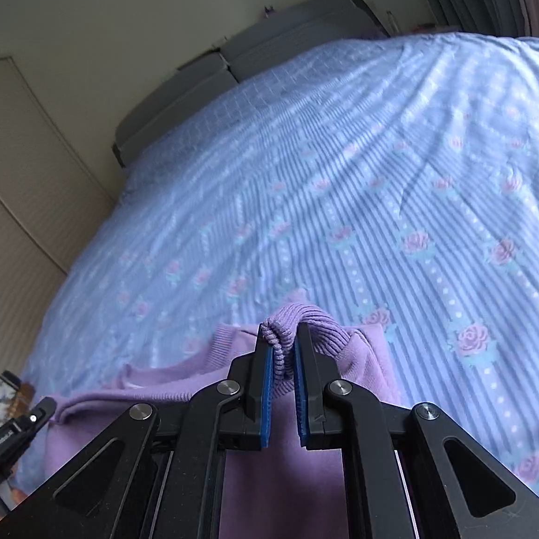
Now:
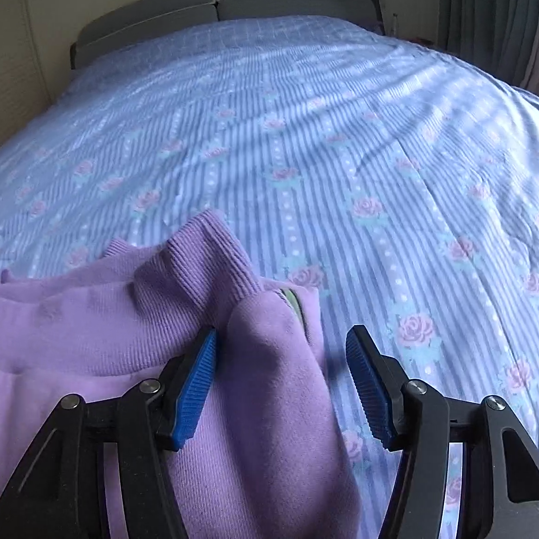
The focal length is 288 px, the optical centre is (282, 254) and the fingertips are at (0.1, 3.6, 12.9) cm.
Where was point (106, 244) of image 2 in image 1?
[214, 330]
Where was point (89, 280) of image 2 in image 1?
[205, 360]
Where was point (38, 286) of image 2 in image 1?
[161, 373]
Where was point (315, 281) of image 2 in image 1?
[384, 319]
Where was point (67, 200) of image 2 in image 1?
[168, 297]
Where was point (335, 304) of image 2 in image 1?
[403, 335]
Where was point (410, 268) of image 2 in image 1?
[460, 286]
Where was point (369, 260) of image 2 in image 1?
[425, 290]
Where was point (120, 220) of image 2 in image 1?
[220, 307]
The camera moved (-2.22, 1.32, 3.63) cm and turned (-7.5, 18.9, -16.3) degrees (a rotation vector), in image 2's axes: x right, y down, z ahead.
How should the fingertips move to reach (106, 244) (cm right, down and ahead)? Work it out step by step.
In image 1: (214, 330)
Lens distortion: too large to triangulate
Depth by eye ≈ 17.0 cm
Right of the camera ≈ -12.1 cm
Down from the camera ≈ -0.7 cm
Offset = (right, down, depth) − fingertips = (-12.1, -0.7, 17.0) − (0.1, 3.6, 12.9) = (-12.2, -4.3, 4.1) cm
Would the fingertips close on that exact spot? no
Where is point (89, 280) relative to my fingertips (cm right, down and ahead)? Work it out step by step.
In image 1: (205, 360)
Lens distortion: too large to triangulate
Depth by eye ≈ 14.0 cm
Right of the camera ≈ -11.3 cm
Down from the camera ≈ 1.5 cm
Offset = (right, down, depth) − fingertips = (-11.3, 1.5, 14.0) − (0.1, 3.6, 12.9) = (-11.4, -2.1, 1.1) cm
Would the fingertips close on that exact spot? no
